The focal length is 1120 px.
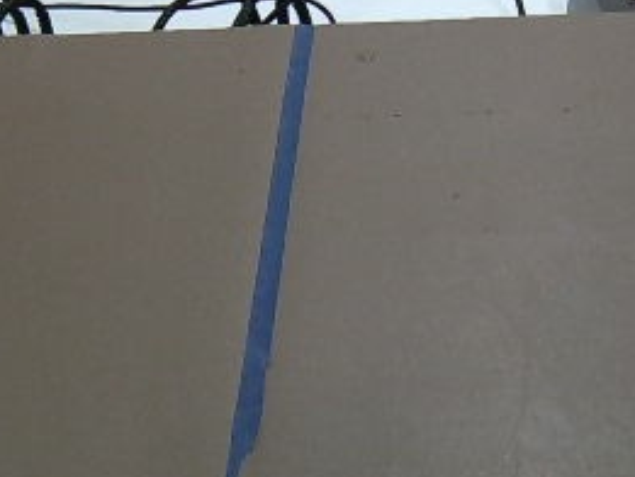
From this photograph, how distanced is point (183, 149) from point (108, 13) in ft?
1.058

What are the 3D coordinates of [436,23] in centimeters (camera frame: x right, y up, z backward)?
(6.0, 10.7, -57.4)

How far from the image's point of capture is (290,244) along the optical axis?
0.466 metres

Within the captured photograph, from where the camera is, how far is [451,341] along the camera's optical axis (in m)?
0.419

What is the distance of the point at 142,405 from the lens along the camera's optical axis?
0.409 metres

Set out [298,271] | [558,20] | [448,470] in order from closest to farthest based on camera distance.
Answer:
1. [448,470]
2. [298,271]
3. [558,20]

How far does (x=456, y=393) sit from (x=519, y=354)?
0.030 meters

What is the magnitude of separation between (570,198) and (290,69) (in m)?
0.160

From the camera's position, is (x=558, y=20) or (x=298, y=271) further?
(x=558, y=20)

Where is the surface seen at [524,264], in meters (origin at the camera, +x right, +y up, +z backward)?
(0.082, -0.010, -0.446)

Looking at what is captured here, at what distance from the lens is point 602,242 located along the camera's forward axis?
0.451 meters

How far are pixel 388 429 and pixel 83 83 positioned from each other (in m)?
0.262

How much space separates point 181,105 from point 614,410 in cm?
25.8

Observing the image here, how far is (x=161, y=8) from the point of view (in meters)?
0.744

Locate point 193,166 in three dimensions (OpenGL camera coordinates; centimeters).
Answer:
(-5.5, 3.2, -50.9)

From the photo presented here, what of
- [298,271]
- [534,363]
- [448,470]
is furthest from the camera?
[298,271]

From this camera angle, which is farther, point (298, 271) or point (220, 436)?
point (298, 271)

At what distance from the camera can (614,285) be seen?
0.432 metres

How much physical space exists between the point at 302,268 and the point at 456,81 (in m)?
0.139

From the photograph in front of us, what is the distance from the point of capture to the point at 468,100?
52.5 centimetres

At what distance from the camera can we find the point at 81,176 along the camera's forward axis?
0.510 meters

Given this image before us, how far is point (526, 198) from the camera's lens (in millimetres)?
473

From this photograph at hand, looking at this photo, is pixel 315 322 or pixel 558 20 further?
pixel 558 20
